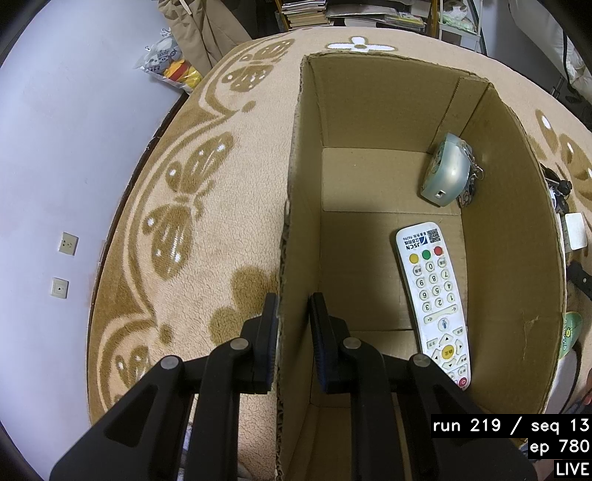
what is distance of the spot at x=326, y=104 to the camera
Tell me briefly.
155 mm.
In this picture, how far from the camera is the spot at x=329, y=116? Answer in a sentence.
It's roughly 168 mm from the lens.
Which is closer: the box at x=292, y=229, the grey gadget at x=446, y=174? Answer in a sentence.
The box sits closer.
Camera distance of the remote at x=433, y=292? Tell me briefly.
Somewhere near 147 mm.
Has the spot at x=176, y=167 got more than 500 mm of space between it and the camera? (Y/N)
N.
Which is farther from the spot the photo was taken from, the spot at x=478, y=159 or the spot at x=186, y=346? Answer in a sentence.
The spot at x=186, y=346 is further.
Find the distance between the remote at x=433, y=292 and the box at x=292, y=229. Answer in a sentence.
They're about 128 mm apart.
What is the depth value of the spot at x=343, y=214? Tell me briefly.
About 193 mm.
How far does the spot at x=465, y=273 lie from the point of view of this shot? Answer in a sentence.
It's roughly 157 mm from the lens.
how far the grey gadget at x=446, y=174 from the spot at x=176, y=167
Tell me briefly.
About 326 mm apart.
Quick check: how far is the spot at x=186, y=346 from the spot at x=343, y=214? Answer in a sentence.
They're about 207 mm apart.
